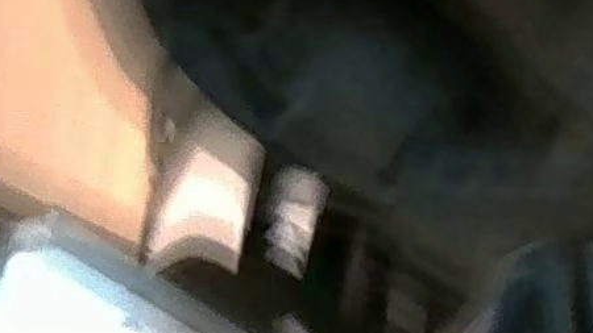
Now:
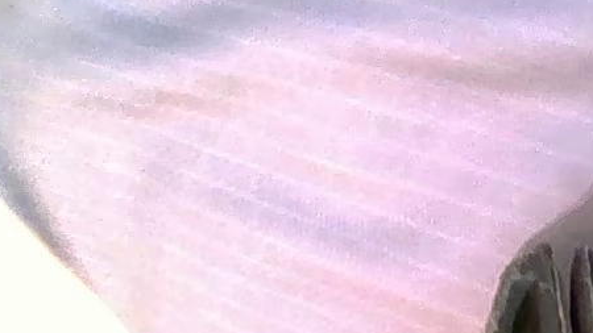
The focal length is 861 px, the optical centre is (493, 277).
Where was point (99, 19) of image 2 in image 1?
out of view
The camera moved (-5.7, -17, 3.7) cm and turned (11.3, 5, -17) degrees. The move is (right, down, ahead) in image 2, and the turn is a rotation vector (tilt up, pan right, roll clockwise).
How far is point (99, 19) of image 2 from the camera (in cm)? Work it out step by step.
In image 1: out of view, so can't triangulate
Depth ≈ 19.8 cm
